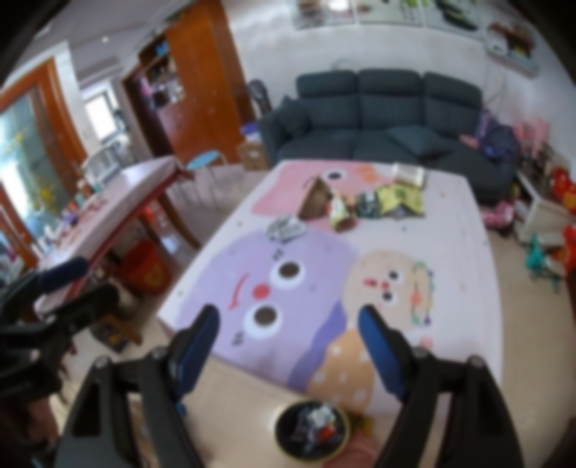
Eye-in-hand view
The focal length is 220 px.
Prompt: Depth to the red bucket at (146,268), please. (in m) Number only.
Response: 1.191

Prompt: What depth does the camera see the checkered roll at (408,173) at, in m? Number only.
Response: 0.495

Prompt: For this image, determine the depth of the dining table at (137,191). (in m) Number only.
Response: 0.903

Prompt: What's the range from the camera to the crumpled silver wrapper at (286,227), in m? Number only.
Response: 0.500

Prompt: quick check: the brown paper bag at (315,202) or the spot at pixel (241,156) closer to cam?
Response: brown paper bag at (315,202)

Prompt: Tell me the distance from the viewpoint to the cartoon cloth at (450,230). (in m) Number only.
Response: 0.389

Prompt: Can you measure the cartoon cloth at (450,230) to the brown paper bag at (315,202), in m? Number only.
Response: 0.313

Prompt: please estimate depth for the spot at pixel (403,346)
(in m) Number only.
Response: 0.078

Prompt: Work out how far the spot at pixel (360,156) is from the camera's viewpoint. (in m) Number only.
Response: 1.365

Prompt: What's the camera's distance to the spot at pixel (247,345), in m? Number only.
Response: 0.325

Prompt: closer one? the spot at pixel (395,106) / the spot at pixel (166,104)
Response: spot at pixel (395,106)

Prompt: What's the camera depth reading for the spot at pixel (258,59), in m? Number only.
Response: 1.727

